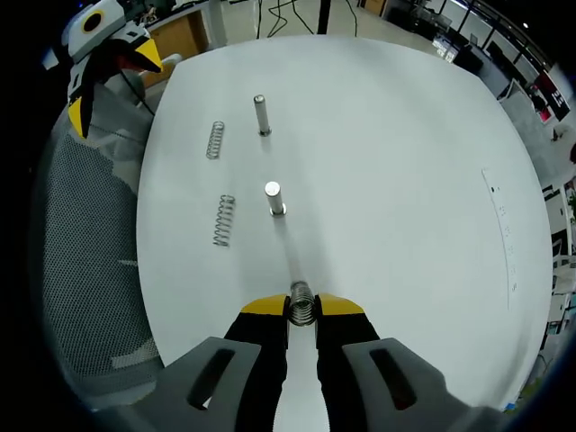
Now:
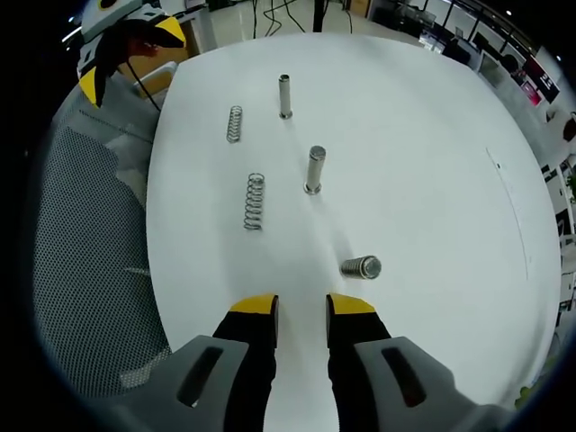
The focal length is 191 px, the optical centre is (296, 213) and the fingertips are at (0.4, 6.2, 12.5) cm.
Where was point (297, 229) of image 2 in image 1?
[260, 248]
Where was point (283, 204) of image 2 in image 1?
[249, 225]
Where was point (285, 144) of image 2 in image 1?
[260, 162]
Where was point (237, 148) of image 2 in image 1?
[215, 165]
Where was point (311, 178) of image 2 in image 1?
[274, 206]
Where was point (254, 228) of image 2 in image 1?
[222, 245]
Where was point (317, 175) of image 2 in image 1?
[278, 204]
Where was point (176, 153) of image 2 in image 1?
[163, 166]
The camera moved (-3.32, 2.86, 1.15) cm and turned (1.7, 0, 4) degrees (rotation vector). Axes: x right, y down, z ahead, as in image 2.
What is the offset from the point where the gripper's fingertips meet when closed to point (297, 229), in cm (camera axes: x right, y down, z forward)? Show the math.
Match in image 1: (260, 248)
Lens distortion: small
Corrected for the turn = (260, 248) rotated by (-1.7, 0, -4) degrees = (263, 256)
Disparity in x = 263 - 297 = -34 px
Pixels from centre = 263 - 296 = -33 px
Depth = (focal length · move right - pixels from centre · move ahead) / disparity = (191 · (-3.32) - (-33) · 1.15) / (-34) = (-634.12 - (-37.95)) / (-34) = -596.17 / (-34) = 17.5 cm
Right of the camera = (x - centre x) · depth / focal length = (297 - 296) · 17.5 / 191 = 0.1 cm
Down from the camera = (y - centre y) · depth / focal length = (229 - 213) · 17.5 / 191 = 1.5 cm
From the fingertips = (right, down, depth) - fingertips = (0.1, 1.5, 17.5) - (0.4, 6.2, 12.5) = (-0.3, -4.7, 5.0) cm
Would closing now pinch that exact spot? no
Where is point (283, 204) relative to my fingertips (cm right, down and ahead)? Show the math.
Match in image 1: (249, 225)
Lens distortion: small
Corrected for the turn = (249, 225) rotated by (-1.7, 0, -4) degrees = (250, 234)
Disparity in x = 250 - 283 = -33 px
Pixels from centre = 250 - 296 = -46 px
Depth = (focal length · move right - pixels from centre · move ahead) / disparity = (191 · (-3.32) - (-46) · 1.15) / (-33) = (-634.12 - (-52.9)) / (-33) = -581.22 / (-33) = 17.6 cm
Right of the camera = (x - centre x) · depth / focal length = (283 - 296) · 17.6 / 191 = -1.2 cm
Down from the camera = (y - centre y) · depth / focal length = (204 - 213) · 17.6 / 191 = -0.8 cm
From the fingertips = (right, down, depth) - fingertips = (-1.2, -0.8, 17.6) - (0.4, 6.2, 12.5) = (-1.6, -7.0, 5.1) cm
Would closing now pinch that exact spot? no
